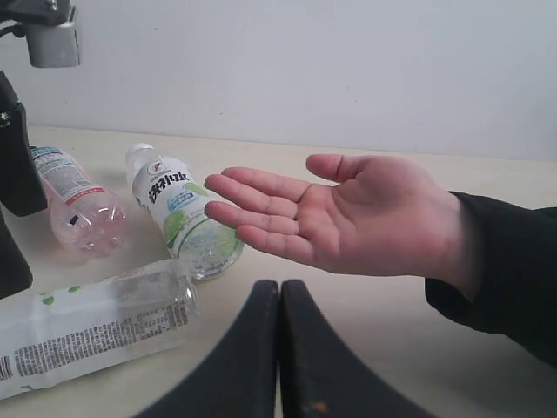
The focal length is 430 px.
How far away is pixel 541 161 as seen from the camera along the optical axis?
67.5cm

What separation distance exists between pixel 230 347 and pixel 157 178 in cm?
38.5

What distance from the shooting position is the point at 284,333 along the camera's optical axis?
0.318 feet

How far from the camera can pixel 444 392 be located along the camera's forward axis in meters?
0.323

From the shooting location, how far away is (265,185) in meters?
0.287

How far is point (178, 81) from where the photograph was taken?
2.092 ft

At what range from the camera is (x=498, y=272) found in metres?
0.232

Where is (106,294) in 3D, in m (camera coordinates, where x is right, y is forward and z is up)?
(-0.119, 0.300, -0.071)

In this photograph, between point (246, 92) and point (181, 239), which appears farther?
point (246, 92)

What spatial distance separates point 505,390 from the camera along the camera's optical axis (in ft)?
1.072

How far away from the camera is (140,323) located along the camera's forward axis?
302 mm

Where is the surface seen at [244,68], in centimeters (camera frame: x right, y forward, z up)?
(-4.7, 62.0, 17.8)

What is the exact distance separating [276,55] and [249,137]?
137mm

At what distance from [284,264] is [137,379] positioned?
171mm

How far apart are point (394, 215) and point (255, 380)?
19.2 centimetres

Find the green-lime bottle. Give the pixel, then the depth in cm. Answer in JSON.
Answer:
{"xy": [187, 217], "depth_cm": 38.4}

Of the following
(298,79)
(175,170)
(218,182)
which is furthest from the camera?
(298,79)

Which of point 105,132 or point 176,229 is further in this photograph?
point 105,132
